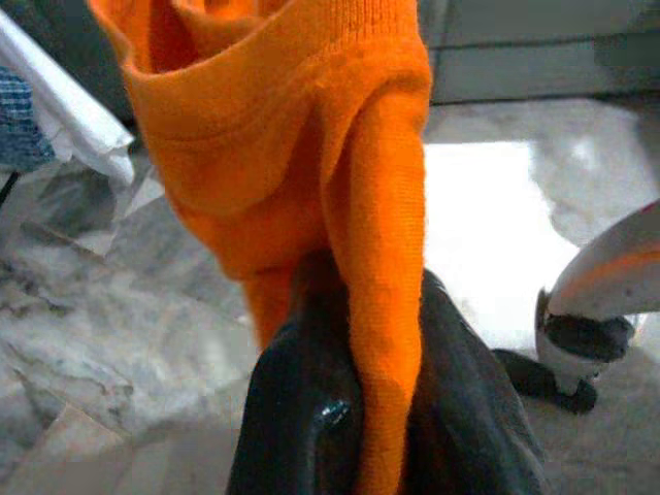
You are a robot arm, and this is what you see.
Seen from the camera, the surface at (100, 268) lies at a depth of 993 mm.
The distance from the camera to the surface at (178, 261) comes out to 977 mm.
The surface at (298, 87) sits 64 mm from the camera.
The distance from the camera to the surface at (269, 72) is 66 mm.
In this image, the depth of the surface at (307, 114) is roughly 66 mm.
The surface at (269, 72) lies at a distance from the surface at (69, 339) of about 1042 mm.
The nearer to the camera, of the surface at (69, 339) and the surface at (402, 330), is the surface at (402, 330).
